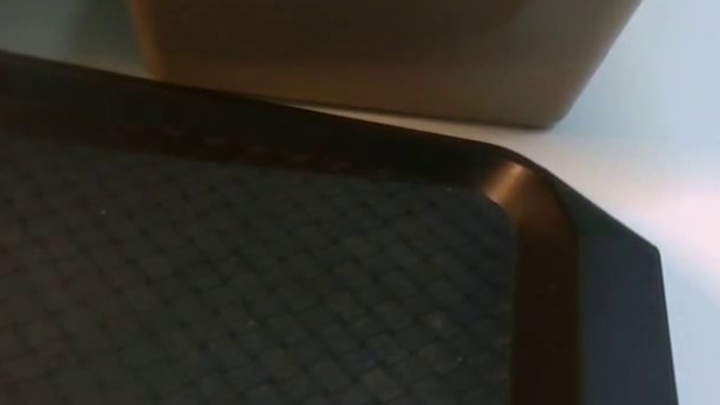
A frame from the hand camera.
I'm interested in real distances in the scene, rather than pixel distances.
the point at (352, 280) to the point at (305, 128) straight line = 3 in
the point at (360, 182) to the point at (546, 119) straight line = 4 in
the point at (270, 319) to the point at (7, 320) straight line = 3 in
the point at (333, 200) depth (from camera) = 14 in
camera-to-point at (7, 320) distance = 11 in
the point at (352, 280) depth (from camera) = 12 in
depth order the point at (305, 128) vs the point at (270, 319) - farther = the point at (305, 128)
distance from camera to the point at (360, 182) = 14 in
